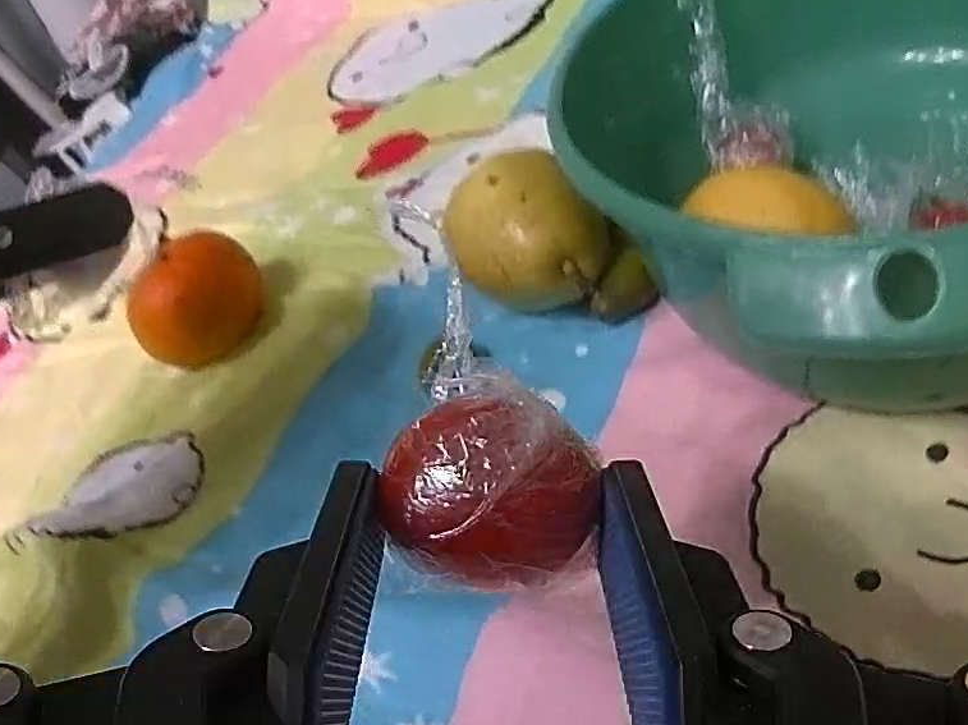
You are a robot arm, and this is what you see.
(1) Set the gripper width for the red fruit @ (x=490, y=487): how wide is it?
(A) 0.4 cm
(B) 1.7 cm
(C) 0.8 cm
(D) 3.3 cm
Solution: D
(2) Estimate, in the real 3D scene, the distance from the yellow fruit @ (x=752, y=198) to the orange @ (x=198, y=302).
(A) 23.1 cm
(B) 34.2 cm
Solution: A
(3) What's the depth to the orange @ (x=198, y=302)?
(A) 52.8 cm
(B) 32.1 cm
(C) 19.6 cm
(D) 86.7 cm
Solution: B
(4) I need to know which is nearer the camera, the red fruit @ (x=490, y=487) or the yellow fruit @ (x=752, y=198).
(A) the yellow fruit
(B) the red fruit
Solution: B
